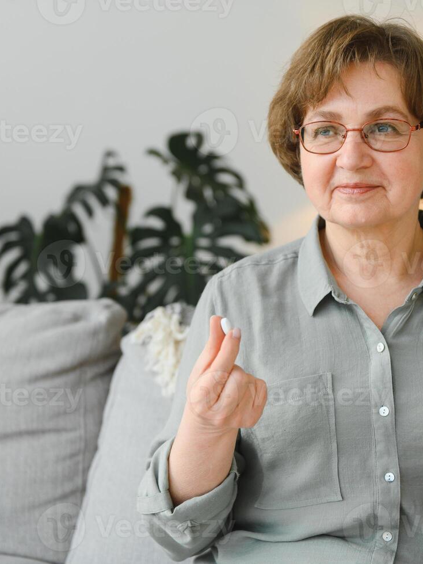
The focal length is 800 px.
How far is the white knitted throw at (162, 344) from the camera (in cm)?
163.3
